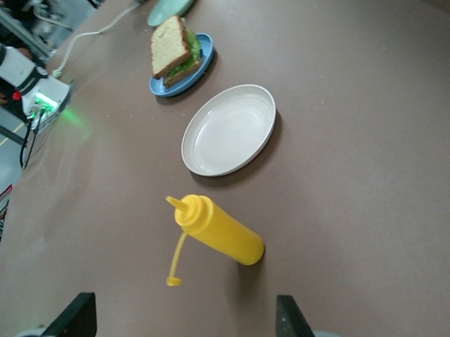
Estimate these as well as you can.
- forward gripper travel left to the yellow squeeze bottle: 17 centimeters
